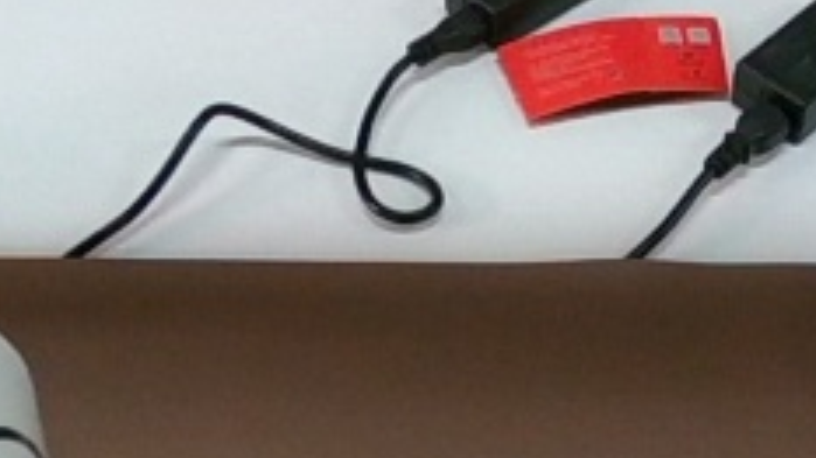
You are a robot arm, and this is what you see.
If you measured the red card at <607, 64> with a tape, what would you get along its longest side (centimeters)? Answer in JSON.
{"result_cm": 11.6}

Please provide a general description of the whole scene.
Two black cables, each joined to a dark, box-like object, lie on a white surface, and one of the cables forms a loop. A red item with pale printing rests between the dark objects. A plain brown area fills the lower part of the view, with part of a pale, rounded object at the left edge.

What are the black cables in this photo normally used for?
Carrying electrical power or signals.

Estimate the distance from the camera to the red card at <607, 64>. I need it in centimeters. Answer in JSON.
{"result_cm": 71.2}

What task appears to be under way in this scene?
The task is not clear from this photo, though it may involve handling the cables or the items attached to them.

